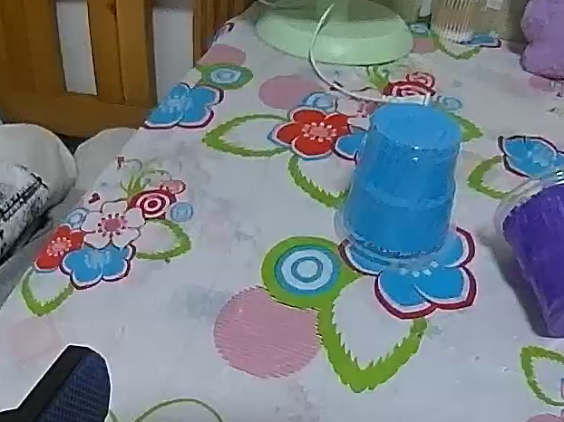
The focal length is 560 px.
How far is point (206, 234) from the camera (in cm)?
33.9
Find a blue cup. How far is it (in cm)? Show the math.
Location: (403, 183)
Opposite edges: (391, 261), (412, 104)
Size in the image = sqrt((412 - 391)^2 + (261 - 104)^2) = 158 px
Actual size ≈ 9.5 cm
Distance from the camera = focal length * actual size / size in the image = 560 * 9.5 / 158 = 33.7 cm
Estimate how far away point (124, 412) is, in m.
0.236
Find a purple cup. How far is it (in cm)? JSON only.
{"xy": [555, 219], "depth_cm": 29.6}
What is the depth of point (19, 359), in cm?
24.5
